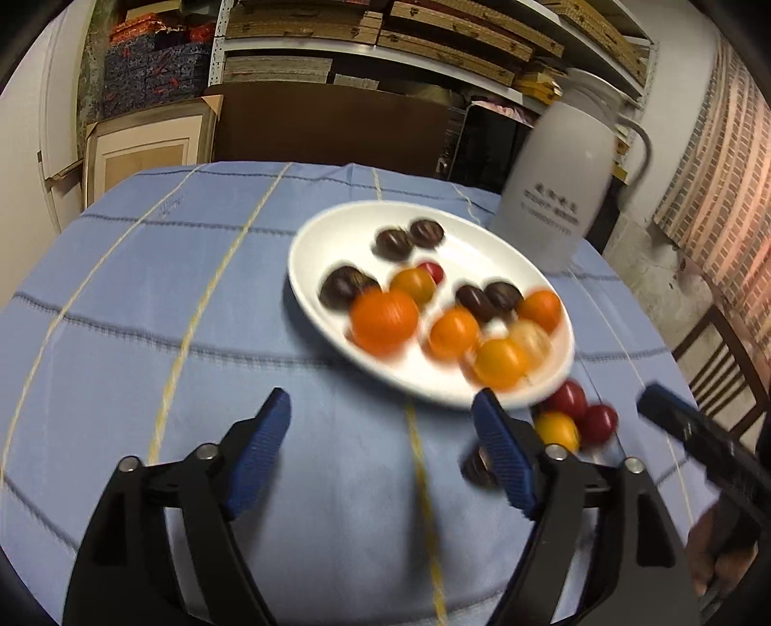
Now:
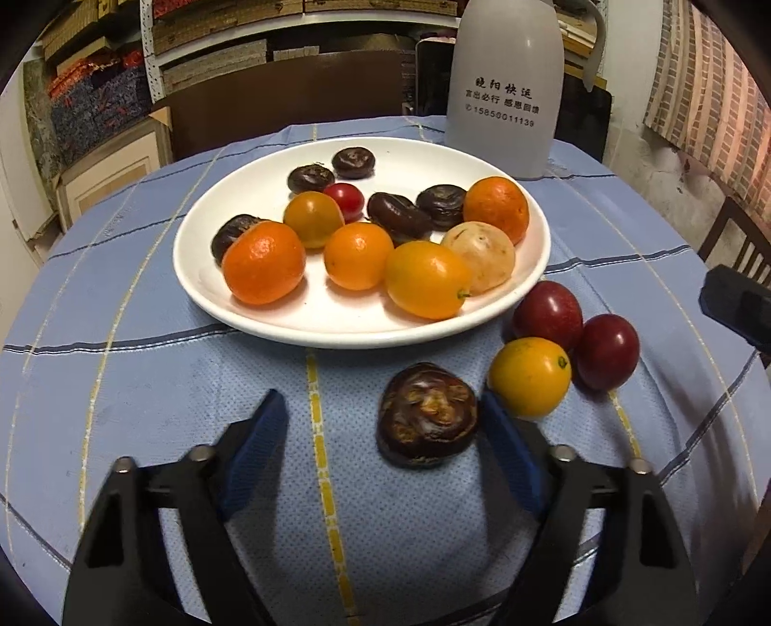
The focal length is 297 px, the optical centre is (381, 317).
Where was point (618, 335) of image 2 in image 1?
[606, 418]
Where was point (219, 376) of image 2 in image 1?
[331, 404]
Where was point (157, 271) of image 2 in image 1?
[238, 283]
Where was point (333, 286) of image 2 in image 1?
[427, 348]
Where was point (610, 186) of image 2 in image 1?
[614, 291]
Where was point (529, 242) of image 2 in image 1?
[559, 342]
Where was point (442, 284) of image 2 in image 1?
[512, 370]
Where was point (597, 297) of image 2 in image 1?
[591, 385]
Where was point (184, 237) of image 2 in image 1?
[295, 268]
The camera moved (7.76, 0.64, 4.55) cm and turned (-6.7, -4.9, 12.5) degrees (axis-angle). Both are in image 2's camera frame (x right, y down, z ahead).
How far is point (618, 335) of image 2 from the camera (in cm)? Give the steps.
Match in image 1: (606, 418)
Lens distortion: too large to triangulate
Depth by eye: about 11.1 cm
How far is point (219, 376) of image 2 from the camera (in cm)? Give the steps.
Match in image 1: (331, 404)
Lens distortion: too large to triangulate
Depth by eye: about 13.6 cm
